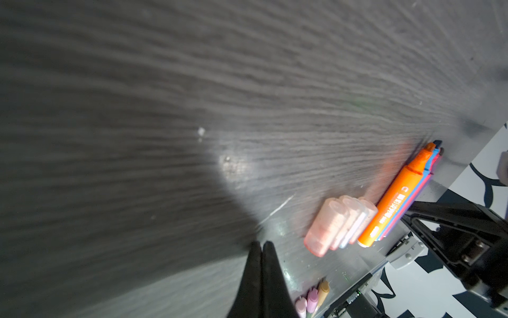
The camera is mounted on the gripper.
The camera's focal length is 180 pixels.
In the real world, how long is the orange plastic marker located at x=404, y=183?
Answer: About 0.120 metres.
